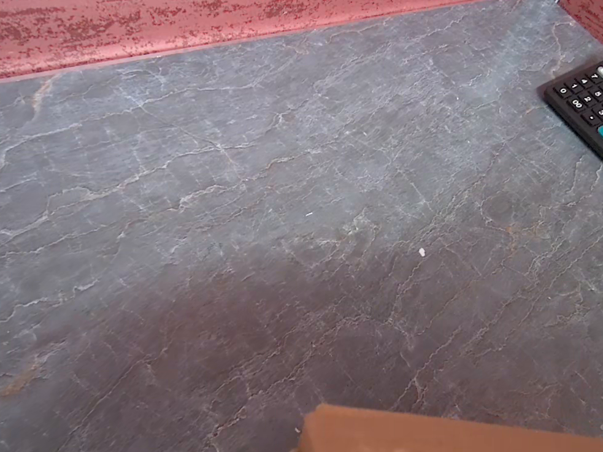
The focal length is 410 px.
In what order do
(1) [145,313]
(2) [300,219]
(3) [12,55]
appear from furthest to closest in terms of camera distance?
(3) [12,55] > (2) [300,219] > (1) [145,313]

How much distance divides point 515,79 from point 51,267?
51.6 centimetres

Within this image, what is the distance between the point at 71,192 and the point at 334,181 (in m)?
0.209

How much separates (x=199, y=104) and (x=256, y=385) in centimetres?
25.0

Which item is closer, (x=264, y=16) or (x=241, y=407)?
(x=241, y=407)

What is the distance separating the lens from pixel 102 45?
0.424m

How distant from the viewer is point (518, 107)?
0.478 m

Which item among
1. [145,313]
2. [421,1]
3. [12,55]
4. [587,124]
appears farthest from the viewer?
[421,1]

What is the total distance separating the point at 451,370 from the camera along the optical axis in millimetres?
287

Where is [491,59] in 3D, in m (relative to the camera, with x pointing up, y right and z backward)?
(0.186, 0.232, -0.523)

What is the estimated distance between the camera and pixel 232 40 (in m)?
0.462

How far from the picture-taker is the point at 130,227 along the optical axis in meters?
0.312

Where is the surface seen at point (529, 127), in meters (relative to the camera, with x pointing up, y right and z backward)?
(0.097, 0.249, -0.460)

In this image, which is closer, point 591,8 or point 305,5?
point 305,5

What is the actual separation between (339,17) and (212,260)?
1.206 ft

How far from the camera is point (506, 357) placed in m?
0.300

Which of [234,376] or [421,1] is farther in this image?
[421,1]

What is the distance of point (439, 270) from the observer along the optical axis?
1.100 ft

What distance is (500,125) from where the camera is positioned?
45.5 cm

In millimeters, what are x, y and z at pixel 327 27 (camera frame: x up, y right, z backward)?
(207, 31, -498)

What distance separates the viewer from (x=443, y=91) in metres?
0.472

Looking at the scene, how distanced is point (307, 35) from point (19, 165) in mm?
311

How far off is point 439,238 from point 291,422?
19.2 cm
